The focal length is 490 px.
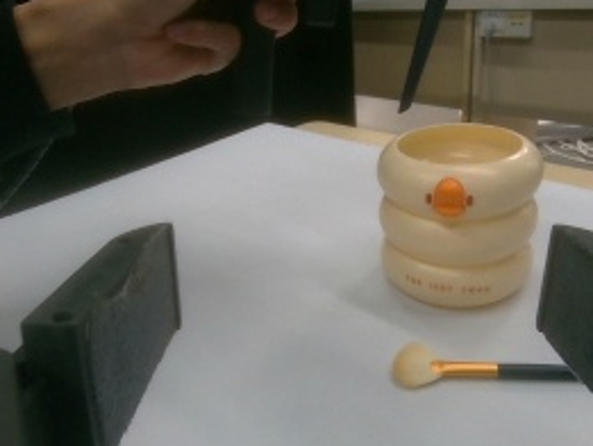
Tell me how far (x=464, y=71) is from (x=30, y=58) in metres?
2.001

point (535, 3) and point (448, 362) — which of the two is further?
point (535, 3)

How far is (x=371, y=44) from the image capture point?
2.318 metres

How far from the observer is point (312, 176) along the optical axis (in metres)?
0.549

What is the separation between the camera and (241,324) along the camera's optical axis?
0.333m

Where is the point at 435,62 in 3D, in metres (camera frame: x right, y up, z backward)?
(0.597, 0.689, -2.090)

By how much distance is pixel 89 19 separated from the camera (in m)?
0.246

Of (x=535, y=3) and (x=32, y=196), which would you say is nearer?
(x=32, y=196)

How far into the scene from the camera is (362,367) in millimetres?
284

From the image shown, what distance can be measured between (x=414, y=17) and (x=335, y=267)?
198.8 centimetres

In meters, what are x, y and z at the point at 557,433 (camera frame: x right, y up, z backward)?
(0.125, -0.100, -0.231)

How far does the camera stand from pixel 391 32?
2205 millimetres

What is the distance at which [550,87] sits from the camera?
1795mm

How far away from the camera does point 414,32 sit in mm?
2112

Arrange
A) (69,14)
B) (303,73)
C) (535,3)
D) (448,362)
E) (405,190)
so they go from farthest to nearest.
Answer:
1. (535,3)
2. (303,73)
3. (405,190)
4. (448,362)
5. (69,14)

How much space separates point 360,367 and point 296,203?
234 mm

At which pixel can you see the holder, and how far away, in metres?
[457, 226], 0.287 metres

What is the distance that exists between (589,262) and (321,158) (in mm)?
515
